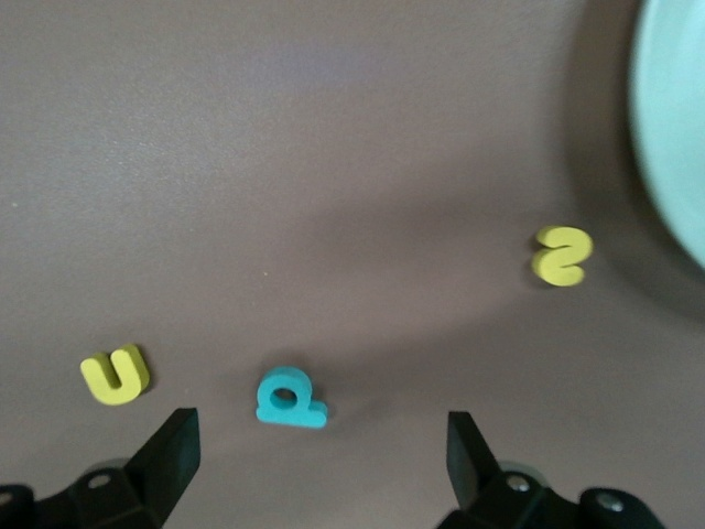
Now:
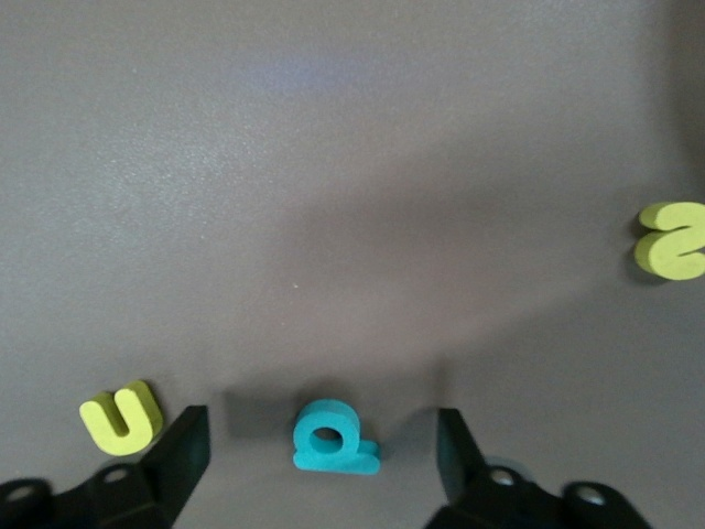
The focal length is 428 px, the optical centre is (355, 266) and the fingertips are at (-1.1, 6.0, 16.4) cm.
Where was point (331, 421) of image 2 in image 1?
[289, 383]
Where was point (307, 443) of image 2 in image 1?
[268, 400]
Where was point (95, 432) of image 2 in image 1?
[92, 385]
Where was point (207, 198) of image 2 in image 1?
[197, 198]
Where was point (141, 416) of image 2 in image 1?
[132, 372]
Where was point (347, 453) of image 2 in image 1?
[300, 410]
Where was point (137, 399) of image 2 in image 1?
[129, 359]
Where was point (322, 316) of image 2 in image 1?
[285, 299]
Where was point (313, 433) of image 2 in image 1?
[273, 392]
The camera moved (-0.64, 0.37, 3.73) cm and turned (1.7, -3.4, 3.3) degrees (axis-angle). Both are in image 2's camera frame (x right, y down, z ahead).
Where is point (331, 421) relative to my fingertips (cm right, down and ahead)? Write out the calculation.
Same point in image 1: (289, 383)
Lens distortion: small
Corrected for the turn = (289, 383) rotated by (-1.7, 3.4, -3.3) degrees = (322, 399)
Disparity in y = 399 - 421 = -22 px
Pixels from centre = 399 - 266 = 133 px
Depth = (focal length · move down - pixels from centre · move ahead) / disparity = (428 · 0.37 - 133 · 3.73) / (-22) = (158.36 - 496.09) / (-22) = -337.73 / (-22) = 15.4 cm
Right of the camera = (x - centre x) · depth / focal length = (331 - 355) · 15.4 / 428 = -0.9 cm
Down from the camera = (y - centre y) · depth / focal length = (421 - 266) · 15.4 / 428 = 5.6 cm
Offset = (right, down, depth) - fingertips = (-0.9, 5.6, 15.4) - (-1.1, 6.0, 16.4) = (0.2, -0.4, -1.0) cm
Between the fingers? yes
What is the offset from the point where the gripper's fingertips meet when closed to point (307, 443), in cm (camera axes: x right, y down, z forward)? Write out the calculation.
Same point in image 1: (268, 400)
Lens distortion: small
Corrected for the turn = (268, 400) rotated by (-1.7, 3.4, -3.3) degrees = (302, 417)
Disparity in y = 417 - 443 = -26 px
Pixels from centre = 417 - 266 = 151 px
Depth = (focal length · move down - pixels from centre · move ahead) / disparity = (428 · 0.37 - 151 · 3.73) / (-26) = (158.36 - 563.23) / (-26) = -404.87 / (-26) = 15.6 cm
Right of the camera = (x - centre x) · depth / focal length = (307 - 355) · 15.6 / 428 = -1.7 cm
Down from the camera = (y - centre y) · depth / focal length = (443 - 266) · 15.6 / 428 = 6.5 cm
Offset = (right, down, depth) - fingertips = (-1.7, 6.5, 15.6) - (-1.1, 6.0, 16.4) = (-0.6, 0.5, -0.8) cm
Between the fingers? yes
